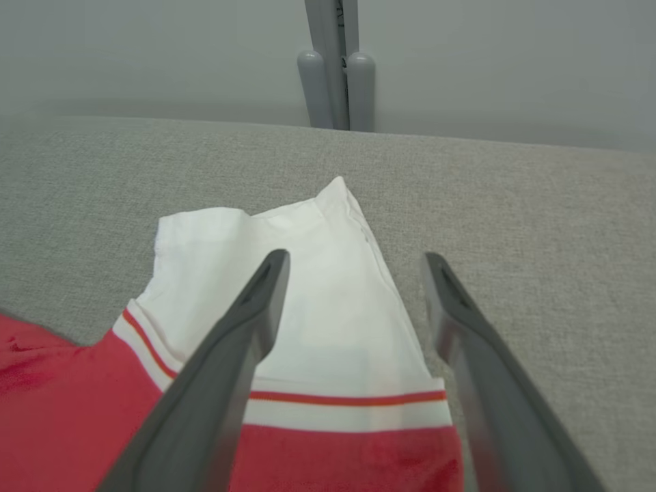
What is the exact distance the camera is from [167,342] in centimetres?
15.6

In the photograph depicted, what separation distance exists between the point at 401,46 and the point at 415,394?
0.419m

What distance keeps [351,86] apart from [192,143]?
0.319 m

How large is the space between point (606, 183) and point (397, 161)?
0.133m

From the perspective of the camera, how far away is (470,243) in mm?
178

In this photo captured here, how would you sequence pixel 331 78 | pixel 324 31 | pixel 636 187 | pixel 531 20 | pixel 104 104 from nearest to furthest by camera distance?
1. pixel 636 187
2. pixel 531 20
3. pixel 324 31
4. pixel 331 78
5. pixel 104 104

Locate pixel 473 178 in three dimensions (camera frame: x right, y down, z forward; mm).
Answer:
(91, -42, 202)

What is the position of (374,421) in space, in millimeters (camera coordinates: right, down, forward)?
(20, 75, 142)

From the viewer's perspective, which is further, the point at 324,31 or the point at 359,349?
the point at 324,31

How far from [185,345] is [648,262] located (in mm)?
240

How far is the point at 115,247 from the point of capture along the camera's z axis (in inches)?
7.82

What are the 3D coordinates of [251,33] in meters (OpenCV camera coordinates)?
(-0.100, -0.280, 0.441)

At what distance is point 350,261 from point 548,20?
0.381 m

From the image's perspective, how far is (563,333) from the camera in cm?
15.1

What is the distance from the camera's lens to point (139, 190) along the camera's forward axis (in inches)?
8.65

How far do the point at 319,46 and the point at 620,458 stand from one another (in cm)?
49.8

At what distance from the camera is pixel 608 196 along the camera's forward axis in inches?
7.36

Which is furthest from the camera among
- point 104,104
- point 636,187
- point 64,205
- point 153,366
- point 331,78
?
point 104,104

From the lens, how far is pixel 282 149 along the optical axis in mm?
229

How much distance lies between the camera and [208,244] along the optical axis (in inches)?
6.48

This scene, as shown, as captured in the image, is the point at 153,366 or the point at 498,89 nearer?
the point at 153,366

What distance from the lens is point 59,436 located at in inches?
5.95

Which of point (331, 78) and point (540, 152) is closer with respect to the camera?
point (540, 152)
